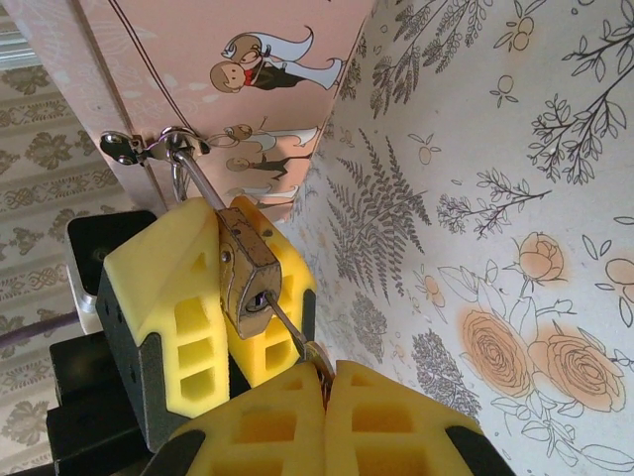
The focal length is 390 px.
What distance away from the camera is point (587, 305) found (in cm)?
11.7

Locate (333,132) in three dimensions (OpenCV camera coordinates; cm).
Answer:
(0.9, -6.8, 25.1)

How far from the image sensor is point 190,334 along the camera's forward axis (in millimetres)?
108

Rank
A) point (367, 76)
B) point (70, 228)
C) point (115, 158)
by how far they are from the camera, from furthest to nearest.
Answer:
point (367, 76), point (70, 228), point (115, 158)

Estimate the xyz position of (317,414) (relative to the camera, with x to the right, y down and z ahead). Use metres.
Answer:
(0.000, 0.031, 0.067)

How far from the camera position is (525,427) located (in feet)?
0.53

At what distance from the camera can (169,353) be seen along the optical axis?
0.10m

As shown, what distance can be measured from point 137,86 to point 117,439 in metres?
0.12

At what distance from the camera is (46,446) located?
1.973 feet

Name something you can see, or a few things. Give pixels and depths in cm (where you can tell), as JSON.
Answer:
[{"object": "key", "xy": [292, 332]}, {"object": "small brass padlock", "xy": [249, 273], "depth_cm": 9.9}]

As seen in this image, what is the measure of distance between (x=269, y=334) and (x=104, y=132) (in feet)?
0.29

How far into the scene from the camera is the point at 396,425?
0.07 meters

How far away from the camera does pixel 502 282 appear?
0.15m

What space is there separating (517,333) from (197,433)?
0.13m

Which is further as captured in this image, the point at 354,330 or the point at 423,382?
the point at 354,330

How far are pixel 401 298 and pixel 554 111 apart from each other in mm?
146

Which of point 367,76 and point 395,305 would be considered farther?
point 395,305

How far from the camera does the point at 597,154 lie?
3.96 inches
